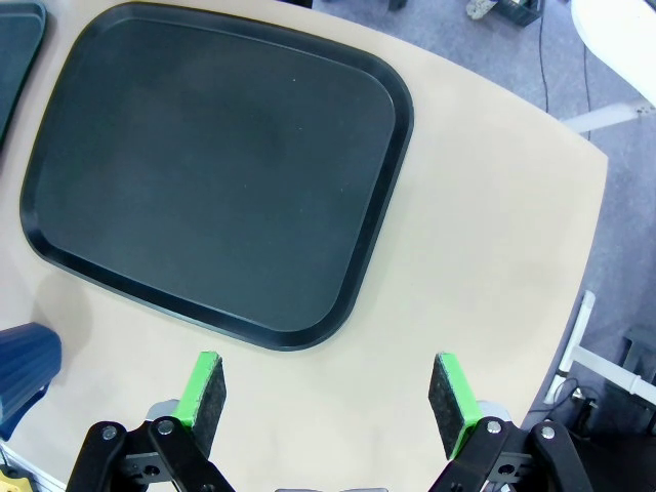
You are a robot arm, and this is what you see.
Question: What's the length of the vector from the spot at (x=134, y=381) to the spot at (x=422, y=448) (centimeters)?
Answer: Just about 30.3 cm.

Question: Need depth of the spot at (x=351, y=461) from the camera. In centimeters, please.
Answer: I'd estimate 34.1 cm.

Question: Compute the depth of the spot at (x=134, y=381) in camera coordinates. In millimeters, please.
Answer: 317 mm from the camera.

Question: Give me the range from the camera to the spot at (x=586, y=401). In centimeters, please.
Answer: The depth is 130.0 cm.

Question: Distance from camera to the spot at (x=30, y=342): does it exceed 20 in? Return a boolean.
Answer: false

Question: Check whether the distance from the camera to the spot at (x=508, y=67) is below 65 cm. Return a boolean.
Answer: false

